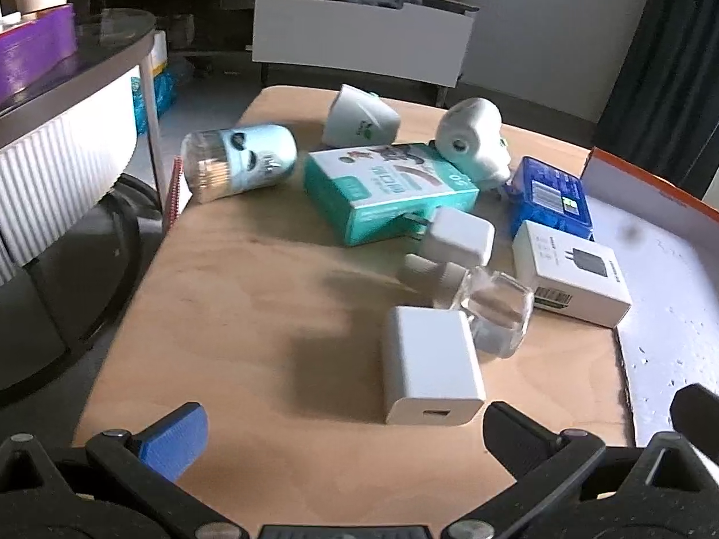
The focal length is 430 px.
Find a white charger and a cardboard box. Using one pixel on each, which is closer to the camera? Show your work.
White charger: at (433, 378), depth ≈ 17.2 cm
Cardboard box: at (573, 275), depth ≈ 23.1 cm
Compare the depths: 17.2 < 23.1
Closer: white charger
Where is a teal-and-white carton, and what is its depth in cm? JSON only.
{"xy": [363, 190], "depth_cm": 24.7}
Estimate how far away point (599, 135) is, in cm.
136.3
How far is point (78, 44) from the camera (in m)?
0.374
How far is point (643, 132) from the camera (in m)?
1.089
